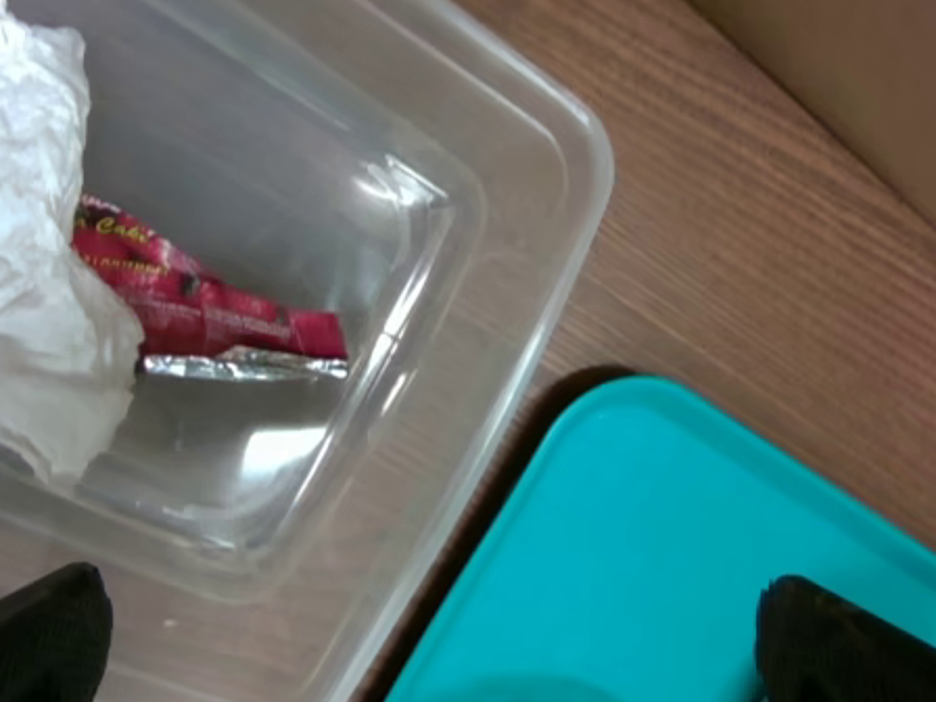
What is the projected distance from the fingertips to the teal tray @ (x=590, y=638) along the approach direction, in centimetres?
Around 15.2 centimetres to go.

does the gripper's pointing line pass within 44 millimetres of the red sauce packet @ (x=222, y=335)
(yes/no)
no

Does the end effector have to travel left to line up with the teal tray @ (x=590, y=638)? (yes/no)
no

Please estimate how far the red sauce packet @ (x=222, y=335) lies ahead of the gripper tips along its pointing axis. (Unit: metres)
About 0.129 metres.

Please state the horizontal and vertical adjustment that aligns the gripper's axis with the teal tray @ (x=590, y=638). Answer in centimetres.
Shift 7.1 centimetres right and 17.8 centimetres down.

